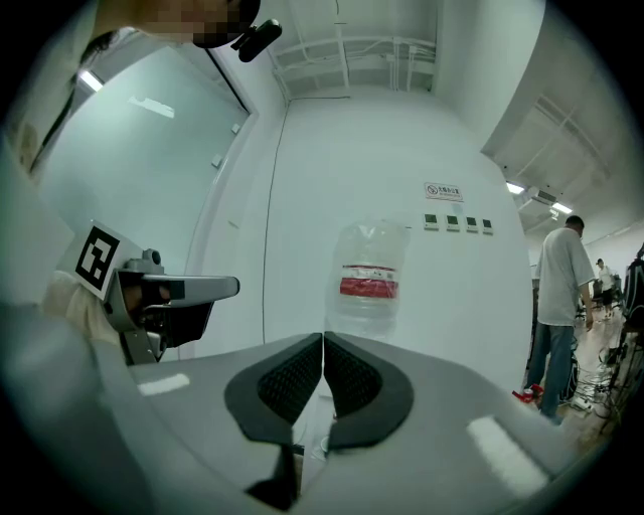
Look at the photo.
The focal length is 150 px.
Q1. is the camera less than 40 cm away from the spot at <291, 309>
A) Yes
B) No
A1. B)

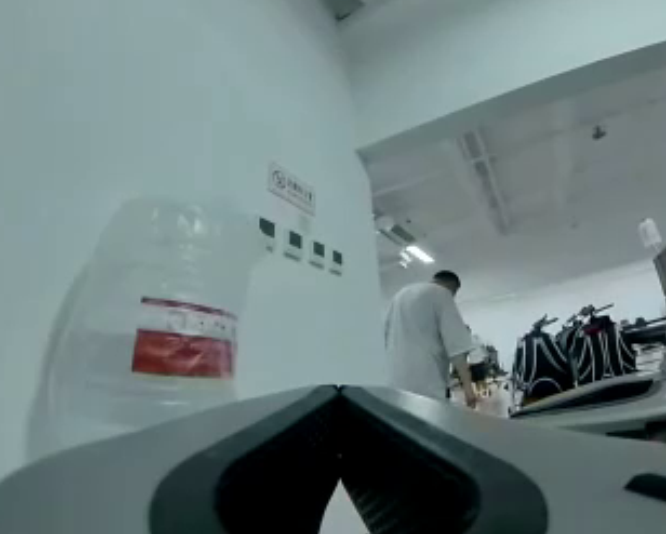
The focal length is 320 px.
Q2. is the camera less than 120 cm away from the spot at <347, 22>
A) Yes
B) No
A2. B)

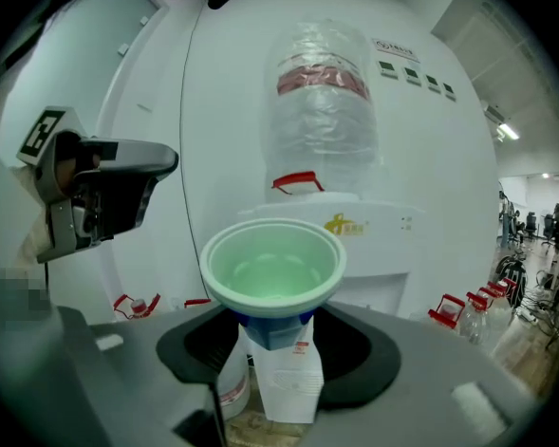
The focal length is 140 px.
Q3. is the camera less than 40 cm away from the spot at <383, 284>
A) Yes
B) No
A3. A)

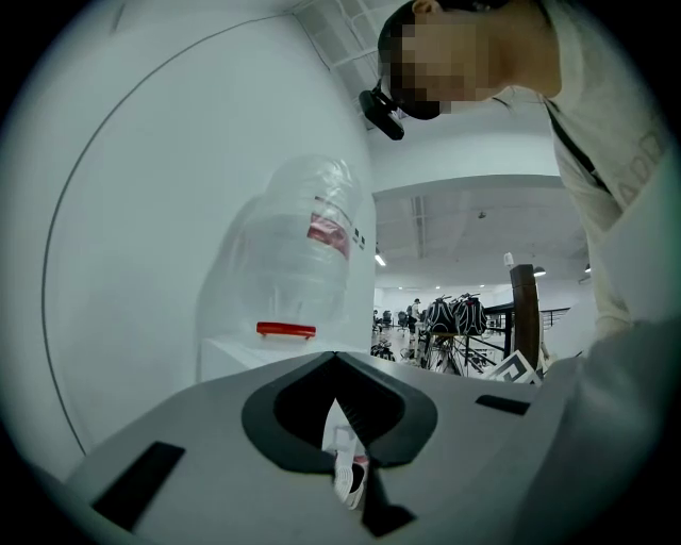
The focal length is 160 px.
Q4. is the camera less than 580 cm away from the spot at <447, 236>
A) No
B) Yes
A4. B)

